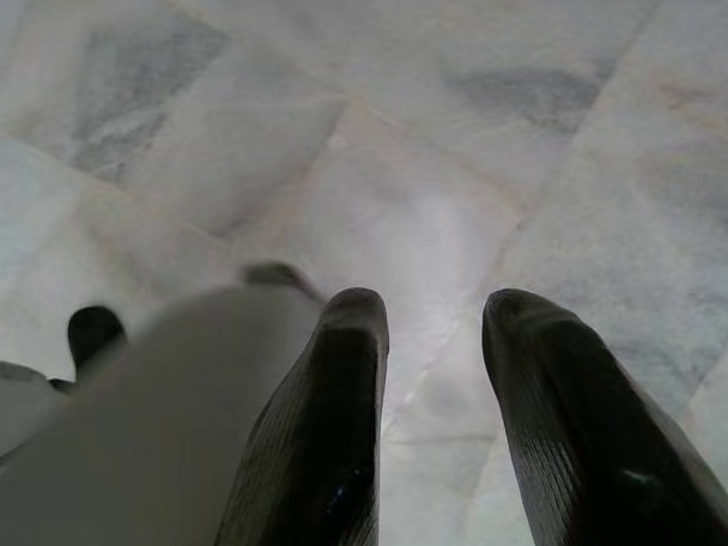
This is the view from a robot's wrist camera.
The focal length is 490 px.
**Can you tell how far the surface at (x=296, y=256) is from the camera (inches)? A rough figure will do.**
The depth is 25 in.

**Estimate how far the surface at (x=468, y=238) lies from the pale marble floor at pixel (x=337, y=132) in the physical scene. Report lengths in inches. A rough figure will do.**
Straight line: 9 in.

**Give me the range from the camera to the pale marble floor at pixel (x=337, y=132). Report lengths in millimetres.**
635 mm or so.

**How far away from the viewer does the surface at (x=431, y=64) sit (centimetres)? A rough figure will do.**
Around 64 cm.

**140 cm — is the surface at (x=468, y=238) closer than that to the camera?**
yep

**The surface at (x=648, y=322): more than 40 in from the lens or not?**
nope

